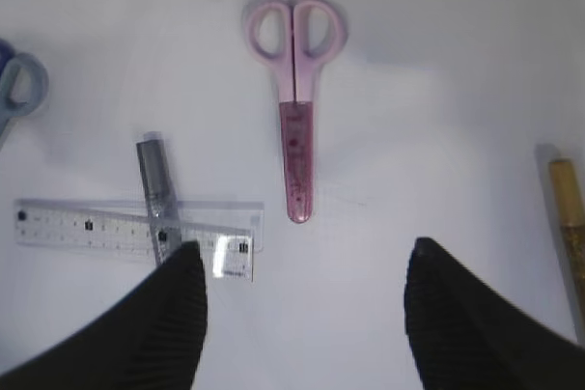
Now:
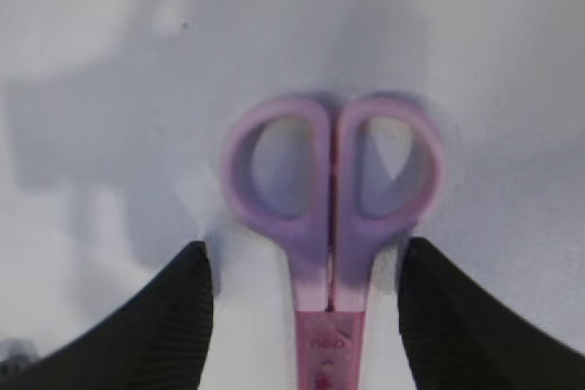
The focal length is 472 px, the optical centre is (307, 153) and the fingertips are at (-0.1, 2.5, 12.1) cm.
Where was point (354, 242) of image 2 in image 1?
[305, 65]
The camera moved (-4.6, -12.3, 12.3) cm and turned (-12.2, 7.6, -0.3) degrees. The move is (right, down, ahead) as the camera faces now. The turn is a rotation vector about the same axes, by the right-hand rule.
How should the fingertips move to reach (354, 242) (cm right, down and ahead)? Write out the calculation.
Same point in image 1: (305, 65)
Lens distortion: small
Without the rotation = (305, 65) rotated by (12.2, -7.6, 0.3) degrees = (240, -47)
Disparity in y = -47 - 242 = -289 px
Pixels from centre = -47 - 153 = -200 px
Depth = (focal length · move down - pixels from centre · move ahead) / disparity = (472 · (-12.3) - (-200) · 12.3) / (-289) = (-5805.6 - (-2460)) / (-289) = -3345.6 / (-289) = 11.6 cm
Right of the camera = (x - centre x) · depth / focal length = (354 - 307) · 11.6 / 472 = 1.2 cm
Down from the camera = (y - centre y) · depth / focal length = (242 - 153) · 11.6 / 472 = 2.2 cm
Offset = (right, down, depth) - fingertips = (1.2, 2.2, 11.6) - (-0.1, 2.5, 12.1) = (1.3, -0.3, -0.5) cm
Between the fingers? yes
